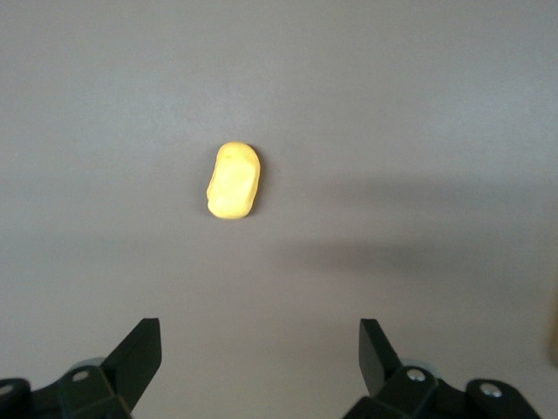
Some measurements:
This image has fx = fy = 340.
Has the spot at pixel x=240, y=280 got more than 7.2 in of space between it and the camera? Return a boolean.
true
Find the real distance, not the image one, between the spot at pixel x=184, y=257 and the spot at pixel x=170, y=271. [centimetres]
2.8 cm
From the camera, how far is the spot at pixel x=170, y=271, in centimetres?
45.9 cm
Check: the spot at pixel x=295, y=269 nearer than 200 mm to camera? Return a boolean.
false
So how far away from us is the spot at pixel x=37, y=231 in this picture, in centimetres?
46.4 cm
